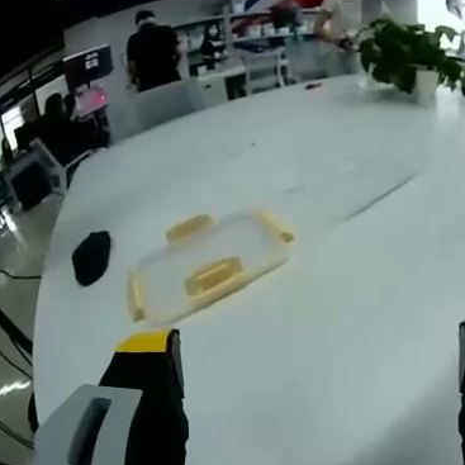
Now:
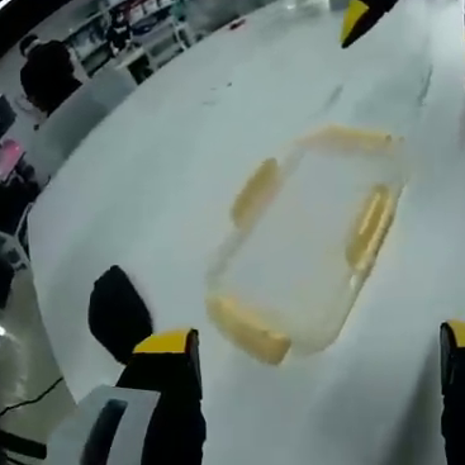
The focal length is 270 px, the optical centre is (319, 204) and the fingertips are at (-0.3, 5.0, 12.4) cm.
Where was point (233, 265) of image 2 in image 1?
[156, 266]
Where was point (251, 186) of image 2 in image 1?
[187, 225]
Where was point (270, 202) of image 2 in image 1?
[198, 240]
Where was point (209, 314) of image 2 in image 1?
[126, 284]
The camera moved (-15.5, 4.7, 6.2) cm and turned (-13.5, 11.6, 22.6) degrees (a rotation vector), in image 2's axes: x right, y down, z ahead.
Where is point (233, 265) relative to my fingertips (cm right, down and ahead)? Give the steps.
Match in image 1: (156, 266)
Lens distortion: too large to triangulate
Depth by eye ≈ 19.8 cm
Right of the camera ≈ -6.7 cm
Down from the camera ≈ 4.7 cm
Offset = (right, down, depth) − fingertips = (-6.7, 4.7, 19.8) − (-0.3, 5.0, 12.4) = (-6.4, -0.3, 7.4) cm
Would closing now pinch that exact spot? no
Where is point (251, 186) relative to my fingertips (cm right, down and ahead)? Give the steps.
Match in image 1: (187, 225)
Lens distortion: too large to triangulate
Depth by eye ≈ 20.0 cm
Right of the camera ≈ -5.2 cm
Down from the camera ≈ -1.4 cm
Offset = (right, down, depth) − fingertips = (-5.2, -1.4, 20.0) − (-0.3, 5.0, 12.4) = (-4.9, -6.4, 7.6) cm
Would closing now pinch that exact spot? no
